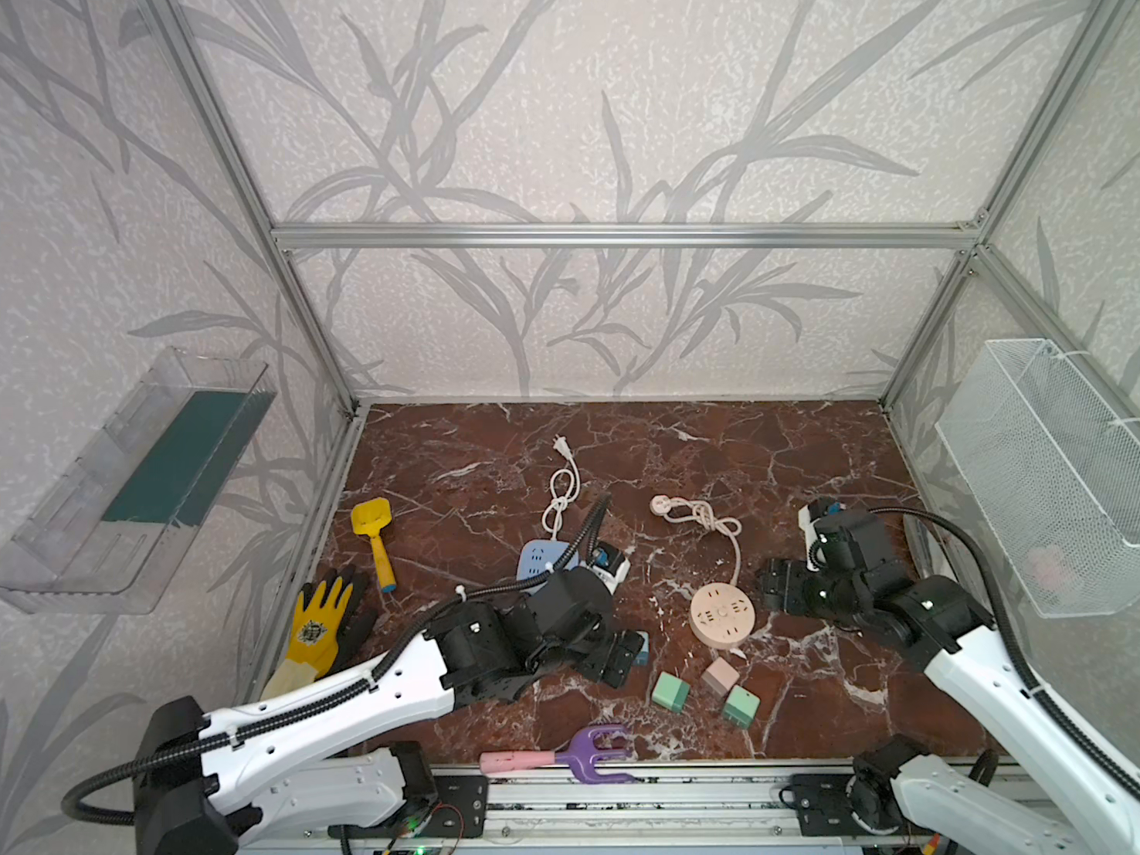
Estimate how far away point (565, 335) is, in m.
1.159
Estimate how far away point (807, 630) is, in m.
0.914
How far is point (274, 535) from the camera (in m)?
1.016
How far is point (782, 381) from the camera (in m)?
1.260
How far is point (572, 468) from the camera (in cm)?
111.6
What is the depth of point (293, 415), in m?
1.077
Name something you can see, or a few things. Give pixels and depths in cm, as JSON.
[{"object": "green sponge in bin", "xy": [187, 466], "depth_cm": 65.4}, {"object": "yellow toy shovel", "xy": [369, 517], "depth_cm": 102.8}, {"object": "white power cord with plug", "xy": [564, 483], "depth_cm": 109.5}, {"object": "white wire mesh basket", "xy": [1059, 532], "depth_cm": 80.0}, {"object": "pink item in basket", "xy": [1043, 562], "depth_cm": 76.1}, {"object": "purple pink toy rake", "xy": [582, 754], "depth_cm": 78.2}]
